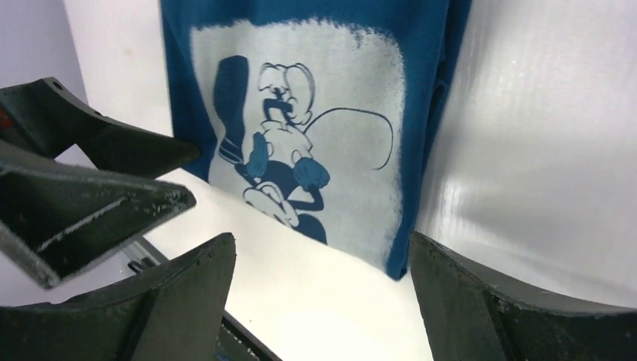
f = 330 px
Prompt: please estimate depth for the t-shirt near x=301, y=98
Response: ~7.5 in

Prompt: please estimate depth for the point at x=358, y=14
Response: ~6.0 in

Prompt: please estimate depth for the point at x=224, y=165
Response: ~10.5 in

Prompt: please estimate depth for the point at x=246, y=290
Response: ~13.1 in

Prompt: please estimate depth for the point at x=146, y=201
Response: ~7.3 in

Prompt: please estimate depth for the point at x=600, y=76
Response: ~4.4 in

